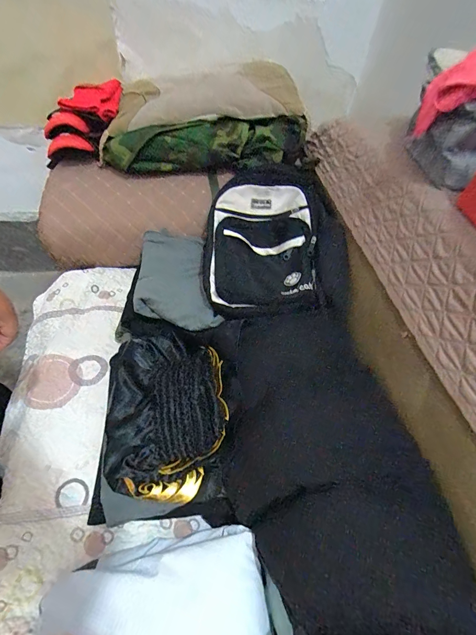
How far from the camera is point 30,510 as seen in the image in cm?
54.8

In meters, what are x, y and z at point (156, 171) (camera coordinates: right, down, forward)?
(-0.228, -0.408, 0.889)

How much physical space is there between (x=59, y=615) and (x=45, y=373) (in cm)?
44.5

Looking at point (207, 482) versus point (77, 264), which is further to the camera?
point (77, 264)

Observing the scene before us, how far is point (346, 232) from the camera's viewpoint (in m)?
0.73

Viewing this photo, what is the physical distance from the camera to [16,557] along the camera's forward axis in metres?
0.51

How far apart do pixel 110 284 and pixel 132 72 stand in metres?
0.70

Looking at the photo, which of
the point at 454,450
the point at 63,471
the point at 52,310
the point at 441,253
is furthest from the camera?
the point at 52,310

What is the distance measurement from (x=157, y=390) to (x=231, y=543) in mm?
262

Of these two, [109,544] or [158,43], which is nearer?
[109,544]

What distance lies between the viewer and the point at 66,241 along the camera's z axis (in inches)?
35.42

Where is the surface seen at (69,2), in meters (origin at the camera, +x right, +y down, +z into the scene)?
(-0.483, -0.904, 0.911)

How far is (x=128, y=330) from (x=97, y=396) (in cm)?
15.8

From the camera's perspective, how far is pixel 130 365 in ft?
1.95

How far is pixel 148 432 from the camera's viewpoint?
532 mm

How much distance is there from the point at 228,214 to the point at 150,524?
697mm

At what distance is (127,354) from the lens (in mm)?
618

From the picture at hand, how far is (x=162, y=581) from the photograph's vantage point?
0.44m

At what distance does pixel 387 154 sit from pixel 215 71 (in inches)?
27.28

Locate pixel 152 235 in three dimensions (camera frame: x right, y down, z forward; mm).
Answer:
(-242, -231, 897)

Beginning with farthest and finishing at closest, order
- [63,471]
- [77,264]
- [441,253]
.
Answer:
1. [77,264]
2. [63,471]
3. [441,253]

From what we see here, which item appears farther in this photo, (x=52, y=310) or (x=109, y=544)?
(x=52, y=310)

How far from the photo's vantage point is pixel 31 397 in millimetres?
678
